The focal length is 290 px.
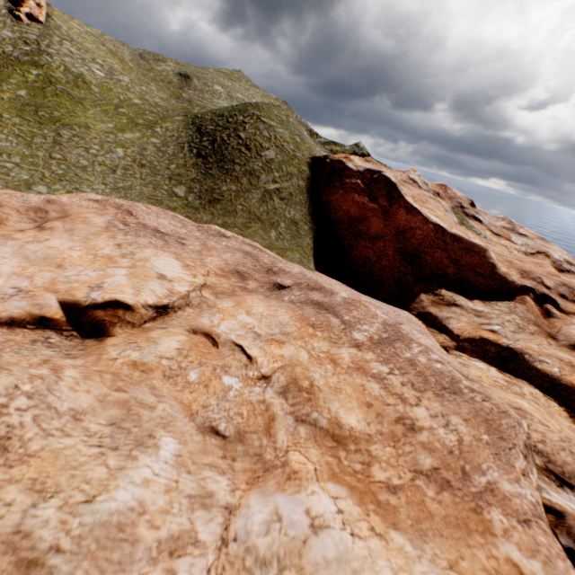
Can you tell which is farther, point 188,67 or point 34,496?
point 188,67

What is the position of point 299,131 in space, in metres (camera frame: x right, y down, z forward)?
(1.53, -19.71, 36.34)

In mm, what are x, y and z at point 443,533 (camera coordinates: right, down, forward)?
(5015, 7906, 9250)

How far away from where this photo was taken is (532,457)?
1168 cm

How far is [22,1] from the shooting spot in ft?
131

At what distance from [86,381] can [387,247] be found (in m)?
25.3

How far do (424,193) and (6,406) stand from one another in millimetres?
41626

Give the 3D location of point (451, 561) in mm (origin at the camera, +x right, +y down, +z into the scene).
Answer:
(4959, 8301, 8695)

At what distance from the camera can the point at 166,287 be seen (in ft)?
52.4

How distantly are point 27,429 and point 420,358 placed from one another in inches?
631

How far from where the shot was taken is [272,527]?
884 cm

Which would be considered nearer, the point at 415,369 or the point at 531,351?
the point at 415,369

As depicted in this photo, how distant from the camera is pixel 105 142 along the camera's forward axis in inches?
1120

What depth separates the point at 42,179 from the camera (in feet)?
73.7

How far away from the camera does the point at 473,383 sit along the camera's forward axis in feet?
46.2

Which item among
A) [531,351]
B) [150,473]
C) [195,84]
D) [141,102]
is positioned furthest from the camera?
[195,84]

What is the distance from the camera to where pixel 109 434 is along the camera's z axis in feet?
32.0

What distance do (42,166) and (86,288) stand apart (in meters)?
17.0

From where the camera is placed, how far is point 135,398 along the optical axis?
436 inches

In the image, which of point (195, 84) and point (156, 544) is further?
point (195, 84)

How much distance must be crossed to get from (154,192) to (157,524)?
2513 cm

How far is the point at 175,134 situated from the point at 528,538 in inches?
1581

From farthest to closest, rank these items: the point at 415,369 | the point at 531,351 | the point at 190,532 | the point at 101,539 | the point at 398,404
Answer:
the point at 531,351
the point at 415,369
the point at 398,404
the point at 190,532
the point at 101,539
